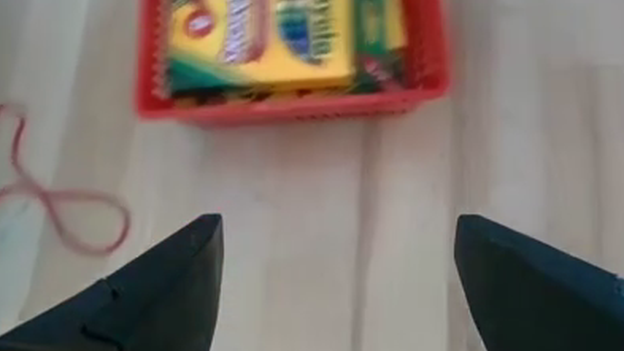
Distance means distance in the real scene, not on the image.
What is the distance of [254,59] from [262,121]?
0.045 m

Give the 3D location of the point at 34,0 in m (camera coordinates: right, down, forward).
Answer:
(-0.192, -0.121, 0.340)

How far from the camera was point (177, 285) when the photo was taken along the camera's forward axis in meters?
0.077

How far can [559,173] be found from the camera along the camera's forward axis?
0.265m

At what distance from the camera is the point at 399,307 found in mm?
263

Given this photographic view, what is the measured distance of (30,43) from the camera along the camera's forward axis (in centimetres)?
33.2

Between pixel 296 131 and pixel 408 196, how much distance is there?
7.2cm

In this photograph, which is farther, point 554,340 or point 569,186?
point 569,186

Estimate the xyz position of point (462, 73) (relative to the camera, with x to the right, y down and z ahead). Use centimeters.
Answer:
(8.3, -5.7, 28.4)

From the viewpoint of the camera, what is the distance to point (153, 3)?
0.885 ft

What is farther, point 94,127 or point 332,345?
point 94,127

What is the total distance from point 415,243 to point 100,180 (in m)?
0.185

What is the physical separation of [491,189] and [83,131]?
0.240 metres

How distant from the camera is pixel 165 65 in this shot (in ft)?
0.874

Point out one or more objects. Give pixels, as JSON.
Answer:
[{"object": "rubber band", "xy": [21, 181]}]

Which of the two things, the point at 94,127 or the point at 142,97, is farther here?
the point at 94,127

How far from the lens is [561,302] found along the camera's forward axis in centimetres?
7.4

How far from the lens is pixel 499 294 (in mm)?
91
